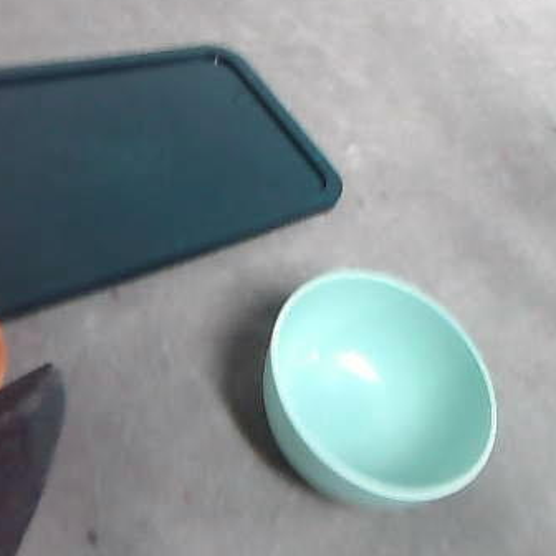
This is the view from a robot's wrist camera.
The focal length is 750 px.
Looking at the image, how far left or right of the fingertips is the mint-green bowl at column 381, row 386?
1.9 centimetres to the right

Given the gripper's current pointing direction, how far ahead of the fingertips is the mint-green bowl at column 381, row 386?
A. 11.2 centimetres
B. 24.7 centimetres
B.

